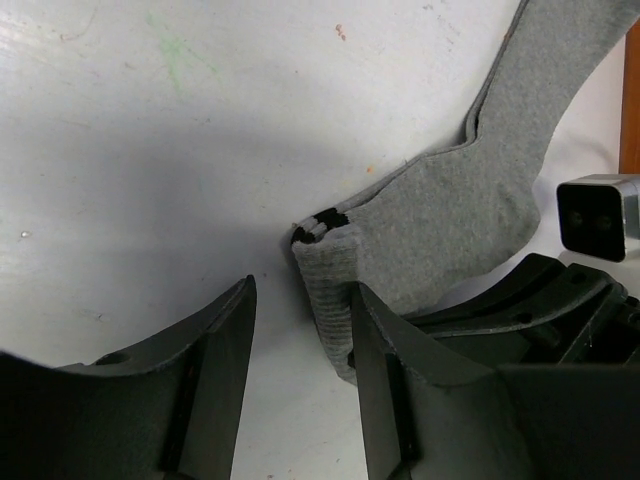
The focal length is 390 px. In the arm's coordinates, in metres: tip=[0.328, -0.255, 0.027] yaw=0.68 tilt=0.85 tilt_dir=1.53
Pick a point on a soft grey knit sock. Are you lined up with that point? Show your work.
Soft grey knit sock: at (450, 215)
Spot straight below the gripper: (280, 276)
Error right in the picture ≈ 0.096 m
Error up in the picture ≈ 0.017 m
Picture right, in the arm's axes = (cos(yaw), sin(yaw)) = (cos(0.68), sin(0.68)) = (0.778, 0.629)
Picture up, in the arm's axes = (-sin(yaw), cos(yaw)) = (-0.629, 0.778)
Move = error right × picture right + error up × picture up = 0.096 × (0.778, 0.629) + 0.017 × (-0.629, 0.778) = (0.064, 0.074) m
New position = tip + move = (0.328, -0.255) + (0.064, 0.074) = (0.392, -0.181) m
Length of the move = √(0.064² + 0.074²) = 0.098 m
Lined up (within 0.02 m)? 0.098 ≥ 0.02, so no
